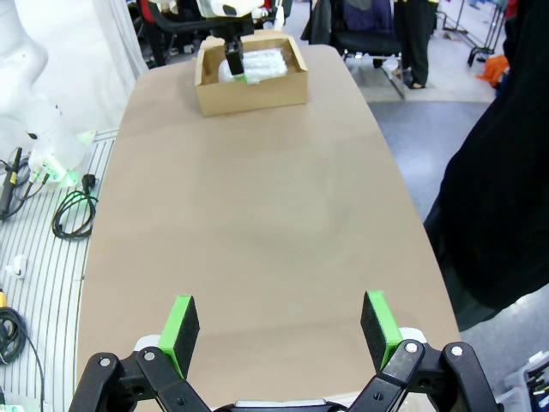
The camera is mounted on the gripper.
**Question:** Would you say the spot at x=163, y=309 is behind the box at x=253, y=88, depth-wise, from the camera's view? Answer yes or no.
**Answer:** no

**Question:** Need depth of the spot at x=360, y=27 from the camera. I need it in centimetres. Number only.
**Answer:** 204.3

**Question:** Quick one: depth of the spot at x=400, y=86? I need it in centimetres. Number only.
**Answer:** 221.8

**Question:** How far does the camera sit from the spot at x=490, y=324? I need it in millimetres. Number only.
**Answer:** 1204

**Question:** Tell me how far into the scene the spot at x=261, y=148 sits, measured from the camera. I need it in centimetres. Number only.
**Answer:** 61.5

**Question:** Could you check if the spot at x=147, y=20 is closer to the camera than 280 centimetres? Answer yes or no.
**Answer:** yes

